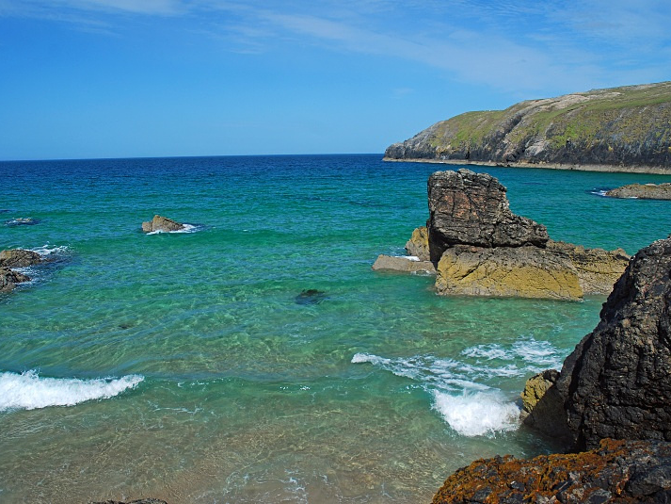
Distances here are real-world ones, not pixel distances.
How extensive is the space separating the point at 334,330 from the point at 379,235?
18.1m

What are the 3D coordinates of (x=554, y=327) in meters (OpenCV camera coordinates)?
(6.84, 2.35, 16.60)

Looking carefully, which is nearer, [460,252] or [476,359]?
[476,359]

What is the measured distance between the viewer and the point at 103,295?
20966 millimetres

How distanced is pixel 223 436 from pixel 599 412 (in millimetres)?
6767

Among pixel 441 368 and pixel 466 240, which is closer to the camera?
pixel 441 368

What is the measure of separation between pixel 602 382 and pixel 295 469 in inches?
207

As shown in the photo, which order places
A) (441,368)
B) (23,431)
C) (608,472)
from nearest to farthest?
(608,472)
(23,431)
(441,368)

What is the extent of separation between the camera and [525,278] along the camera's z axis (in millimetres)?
19988

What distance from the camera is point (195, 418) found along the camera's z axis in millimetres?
11225

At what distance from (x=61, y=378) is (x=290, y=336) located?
20.1 feet

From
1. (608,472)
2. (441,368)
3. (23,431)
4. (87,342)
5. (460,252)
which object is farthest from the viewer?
(460,252)

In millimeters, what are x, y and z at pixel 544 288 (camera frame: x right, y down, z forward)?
(7714, 1355, 19667)

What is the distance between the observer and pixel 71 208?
50.1 metres

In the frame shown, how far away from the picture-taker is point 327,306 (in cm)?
1919

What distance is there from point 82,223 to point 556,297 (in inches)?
1361

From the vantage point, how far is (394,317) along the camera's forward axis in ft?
58.7

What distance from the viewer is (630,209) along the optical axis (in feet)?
153

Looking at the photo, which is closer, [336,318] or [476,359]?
[476,359]

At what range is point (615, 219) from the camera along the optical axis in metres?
40.5

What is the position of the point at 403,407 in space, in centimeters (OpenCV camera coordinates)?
(147, 336, 1157)

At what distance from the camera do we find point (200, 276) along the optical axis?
23.9 m

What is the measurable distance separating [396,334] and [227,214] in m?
32.0
